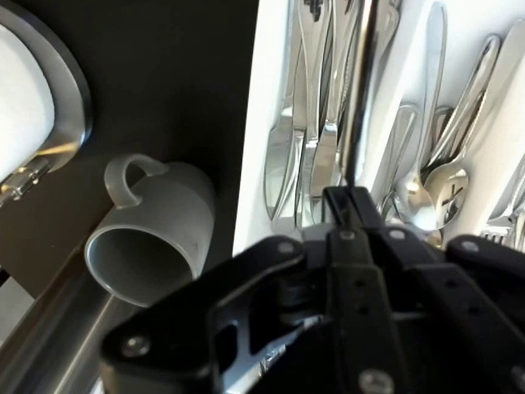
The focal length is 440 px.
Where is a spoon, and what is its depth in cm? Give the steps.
Pixel: (448, 178)
Opposite edges: (436, 212), (513, 25)
Size in pixels = sqrt((513 - 436)^2 + (212 - 25)^2) = 202 px
Actual size ≈ 14.5 cm
Distance = focal length * actual size / size in pixels = 440 * 14.5 / 202 = 31.6 cm
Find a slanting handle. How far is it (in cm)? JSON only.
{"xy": [125, 199], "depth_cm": 32.9}
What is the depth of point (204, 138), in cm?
39.2
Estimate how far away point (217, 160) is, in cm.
40.3
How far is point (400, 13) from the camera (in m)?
0.293
